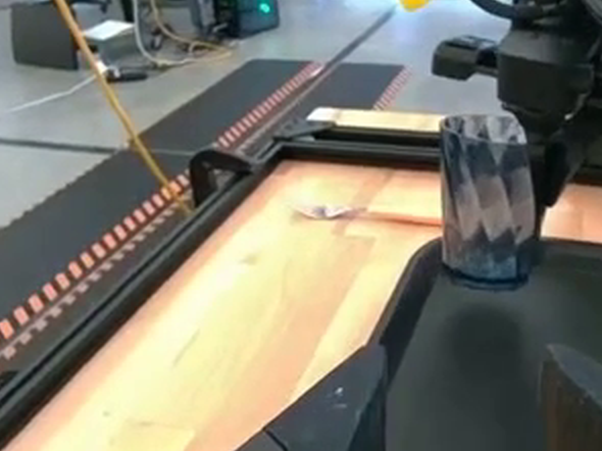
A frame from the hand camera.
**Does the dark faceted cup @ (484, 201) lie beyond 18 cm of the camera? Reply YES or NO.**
YES

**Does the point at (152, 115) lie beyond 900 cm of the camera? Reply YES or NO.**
NO

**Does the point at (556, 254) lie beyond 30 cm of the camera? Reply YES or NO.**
YES

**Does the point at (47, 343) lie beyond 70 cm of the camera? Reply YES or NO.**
NO

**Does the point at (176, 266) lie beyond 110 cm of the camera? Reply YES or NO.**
NO

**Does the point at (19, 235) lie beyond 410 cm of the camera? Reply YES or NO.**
NO

